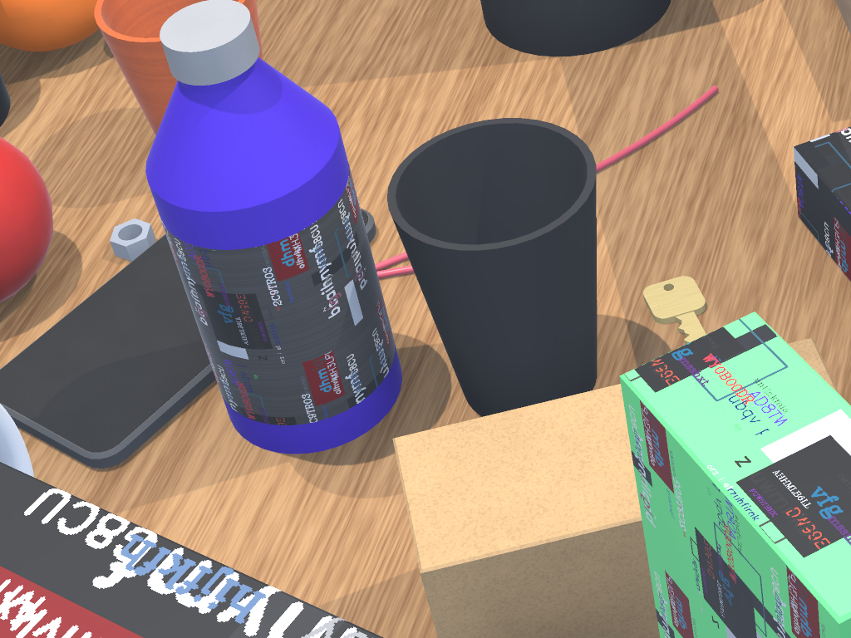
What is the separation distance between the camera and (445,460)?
0.600m

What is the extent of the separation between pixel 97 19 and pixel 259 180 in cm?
21.5

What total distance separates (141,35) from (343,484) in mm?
258

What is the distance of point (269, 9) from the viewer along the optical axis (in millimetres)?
937

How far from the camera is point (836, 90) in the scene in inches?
31.83

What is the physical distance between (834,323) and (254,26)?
0.909ft

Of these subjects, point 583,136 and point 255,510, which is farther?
point 583,136

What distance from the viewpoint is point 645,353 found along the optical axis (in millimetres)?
711

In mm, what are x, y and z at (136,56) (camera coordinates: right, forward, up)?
(-119, 796, 109)

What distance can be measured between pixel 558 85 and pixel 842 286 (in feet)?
0.606

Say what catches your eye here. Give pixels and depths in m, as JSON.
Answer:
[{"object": "cup", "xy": [512, 288], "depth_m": 0.639}, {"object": "nut", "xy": [131, 238], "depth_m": 0.817}]

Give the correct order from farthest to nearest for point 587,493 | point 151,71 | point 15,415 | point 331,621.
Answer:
point 151,71 → point 15,415 → point 587,493 → point 331,621

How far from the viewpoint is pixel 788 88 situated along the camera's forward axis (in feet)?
2.675

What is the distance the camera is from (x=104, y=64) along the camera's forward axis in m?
0.927

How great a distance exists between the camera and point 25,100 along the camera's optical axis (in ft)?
3.003

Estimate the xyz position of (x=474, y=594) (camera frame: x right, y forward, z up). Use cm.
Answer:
(1.5, 57.8, -8.3)

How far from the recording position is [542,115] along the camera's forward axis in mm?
833

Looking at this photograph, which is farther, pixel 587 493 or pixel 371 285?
pixel 371 285
